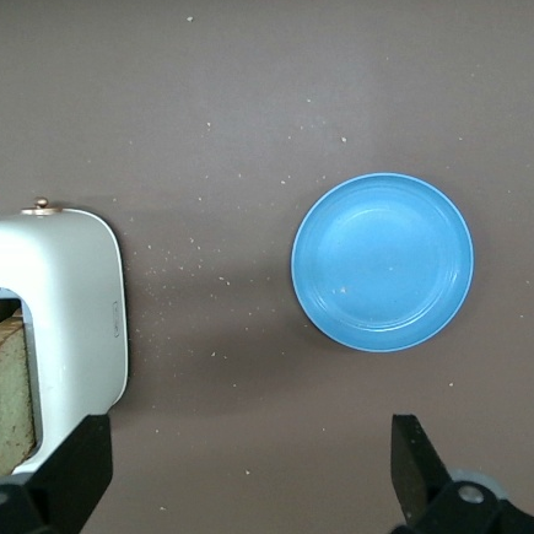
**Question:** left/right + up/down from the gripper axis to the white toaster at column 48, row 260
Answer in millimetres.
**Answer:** left by 180 millimetres, then up by 30 millimetres

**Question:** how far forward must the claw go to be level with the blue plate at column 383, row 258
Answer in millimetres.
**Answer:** 373 millimetres

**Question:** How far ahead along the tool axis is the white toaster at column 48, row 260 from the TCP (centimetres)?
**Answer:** 22.2 centimetres

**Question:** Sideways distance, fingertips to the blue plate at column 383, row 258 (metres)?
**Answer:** right by 0.123 metres

